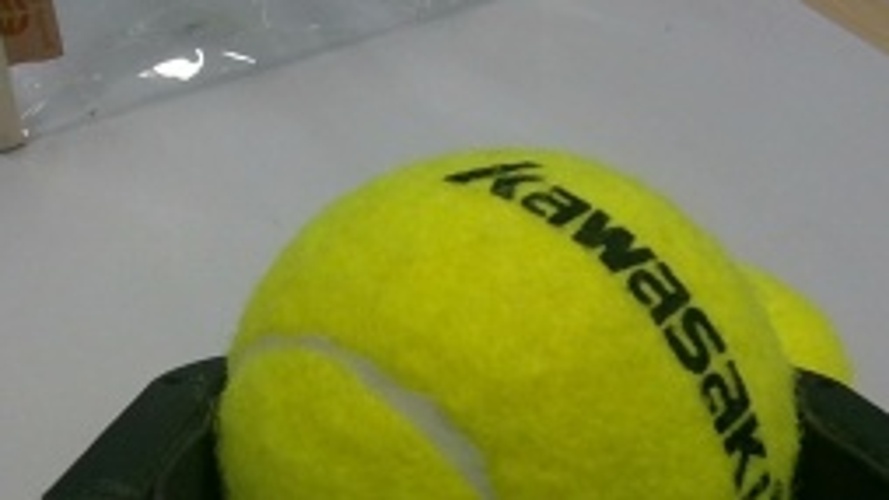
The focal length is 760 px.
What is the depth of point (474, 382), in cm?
6.5
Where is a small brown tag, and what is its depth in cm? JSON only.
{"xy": [22, 22], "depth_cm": 22.9}
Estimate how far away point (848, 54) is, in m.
0.349
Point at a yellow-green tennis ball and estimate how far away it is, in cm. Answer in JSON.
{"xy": [512, 421], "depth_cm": 6.5}
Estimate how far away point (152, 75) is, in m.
0.283
